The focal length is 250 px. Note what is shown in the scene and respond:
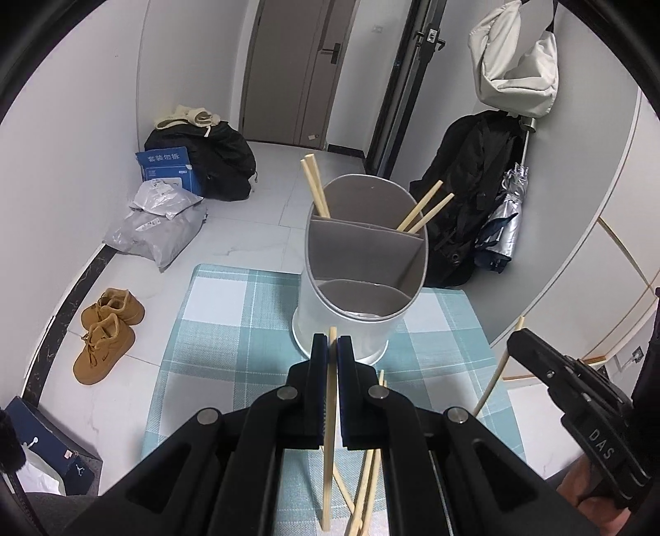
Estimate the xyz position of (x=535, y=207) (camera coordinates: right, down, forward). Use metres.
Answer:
(0.409, -0.148, 0.367)

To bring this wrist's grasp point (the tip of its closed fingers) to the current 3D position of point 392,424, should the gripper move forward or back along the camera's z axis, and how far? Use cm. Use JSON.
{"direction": "back", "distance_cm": 6.8}

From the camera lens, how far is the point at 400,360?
0.303 metres

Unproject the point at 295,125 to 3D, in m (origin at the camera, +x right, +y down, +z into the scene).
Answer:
(-0.327, -1.495, 2.086)

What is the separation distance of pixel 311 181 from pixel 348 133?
236.2 cm

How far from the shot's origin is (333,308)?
20.3cm

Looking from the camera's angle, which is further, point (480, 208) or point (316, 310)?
point (480, 208)

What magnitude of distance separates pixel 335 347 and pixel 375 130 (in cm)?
224.1

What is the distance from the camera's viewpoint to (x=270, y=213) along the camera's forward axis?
49.76 inches

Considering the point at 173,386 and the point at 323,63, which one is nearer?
the point at 173,386

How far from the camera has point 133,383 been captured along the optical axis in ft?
1.759

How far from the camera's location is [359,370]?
3.67 inches

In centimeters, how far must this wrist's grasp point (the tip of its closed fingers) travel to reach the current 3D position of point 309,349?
13.8

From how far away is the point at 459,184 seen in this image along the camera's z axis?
41.4 cm

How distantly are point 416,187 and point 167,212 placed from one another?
0.949 m

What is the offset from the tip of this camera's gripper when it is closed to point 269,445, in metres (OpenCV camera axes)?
(-0.016, 0.008, -0.075)

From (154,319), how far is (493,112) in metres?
1.107

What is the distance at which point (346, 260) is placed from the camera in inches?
9.49

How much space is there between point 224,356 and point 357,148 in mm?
2465

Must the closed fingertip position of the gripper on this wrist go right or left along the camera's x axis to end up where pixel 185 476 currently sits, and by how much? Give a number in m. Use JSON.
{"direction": "left", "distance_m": 0.035}

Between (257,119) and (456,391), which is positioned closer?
(456,391)

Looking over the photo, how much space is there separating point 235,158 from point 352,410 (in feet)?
4.271

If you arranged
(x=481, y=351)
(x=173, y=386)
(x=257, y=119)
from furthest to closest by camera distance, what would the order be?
1. (x=257, y=119)
2. (x=481, y=351)
3. (x=173, y=386)

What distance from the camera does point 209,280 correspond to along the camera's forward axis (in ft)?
1.071

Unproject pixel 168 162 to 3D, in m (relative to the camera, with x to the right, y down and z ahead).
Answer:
(-0.740, -0.552, 0.907)

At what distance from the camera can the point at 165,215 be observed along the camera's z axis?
34.51 inches

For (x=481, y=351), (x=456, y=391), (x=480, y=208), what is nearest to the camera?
(x=456, y=391)
